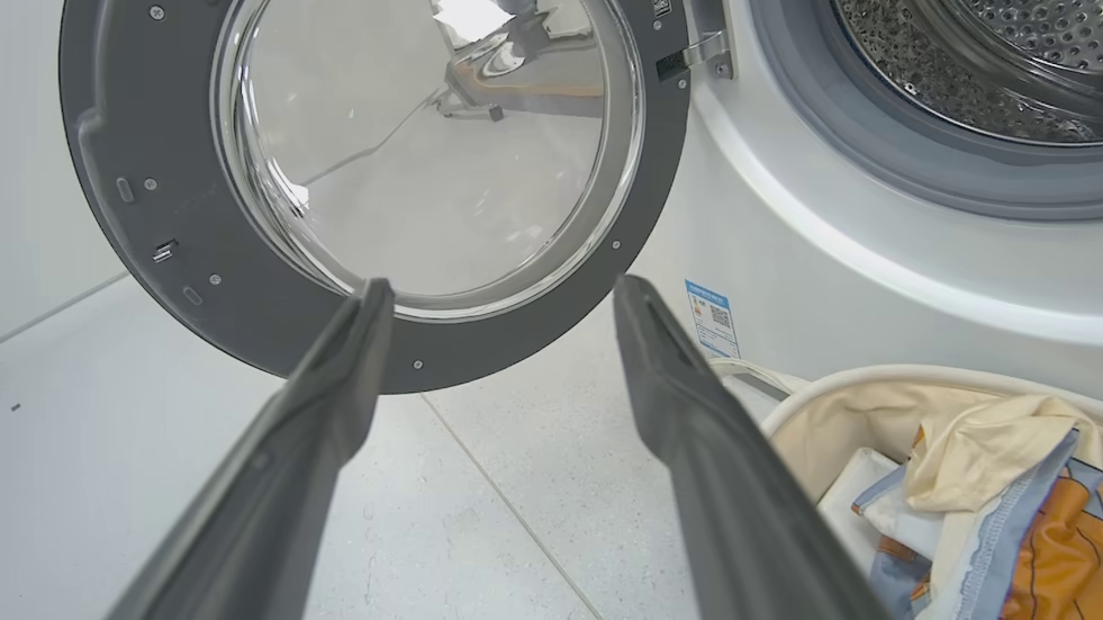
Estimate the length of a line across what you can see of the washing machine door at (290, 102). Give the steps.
True size: about 49.8 cm
Edge pixels: (61, 102), (688, 102)
Size in the image = 688 - 61 = 627 px
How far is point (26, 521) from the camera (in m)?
1.034
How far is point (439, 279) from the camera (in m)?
0.488
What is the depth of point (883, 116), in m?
0.466
